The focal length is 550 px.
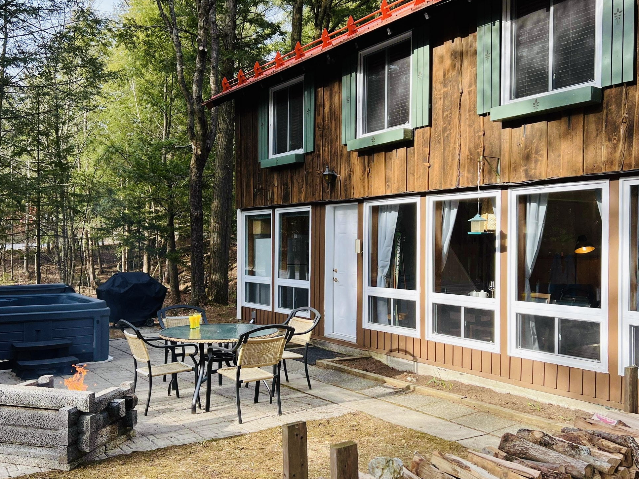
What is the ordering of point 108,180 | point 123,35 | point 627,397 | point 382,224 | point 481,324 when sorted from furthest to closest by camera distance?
point 108,180 > point 123,35 > point 382,224 > point 481,324 > point 627,397

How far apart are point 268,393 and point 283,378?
80cm

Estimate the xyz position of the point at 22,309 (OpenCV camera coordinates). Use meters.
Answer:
(-3.94, 0.93, 7.13)

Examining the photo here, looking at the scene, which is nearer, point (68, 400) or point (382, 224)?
point (68, 400)

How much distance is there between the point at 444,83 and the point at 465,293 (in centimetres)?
256

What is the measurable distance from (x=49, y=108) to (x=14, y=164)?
168 cm

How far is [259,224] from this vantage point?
1030cm

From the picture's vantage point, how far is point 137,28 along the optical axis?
12.3 m

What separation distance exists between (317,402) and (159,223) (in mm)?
12250

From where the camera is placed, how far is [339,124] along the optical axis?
8.40 m

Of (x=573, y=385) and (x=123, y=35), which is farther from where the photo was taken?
(x=123, y=35)

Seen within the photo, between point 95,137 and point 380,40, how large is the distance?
691 inches

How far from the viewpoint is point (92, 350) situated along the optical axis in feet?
25.1

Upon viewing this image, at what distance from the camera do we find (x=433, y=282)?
700 cm

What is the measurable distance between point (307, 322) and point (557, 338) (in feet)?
8.91

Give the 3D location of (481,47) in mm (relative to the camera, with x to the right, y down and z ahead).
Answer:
(1820, -2167, 6411)

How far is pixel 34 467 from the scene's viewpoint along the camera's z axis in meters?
3.95

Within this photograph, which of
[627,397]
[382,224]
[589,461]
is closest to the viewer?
[589,461]

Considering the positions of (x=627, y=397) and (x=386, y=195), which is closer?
(x=627, y=397)

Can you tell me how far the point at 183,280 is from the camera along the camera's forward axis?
799 inches

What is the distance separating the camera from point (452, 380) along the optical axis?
265 inches

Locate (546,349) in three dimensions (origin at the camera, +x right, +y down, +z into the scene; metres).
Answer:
(2.34, 1.14, 5.81)

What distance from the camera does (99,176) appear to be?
22343mm
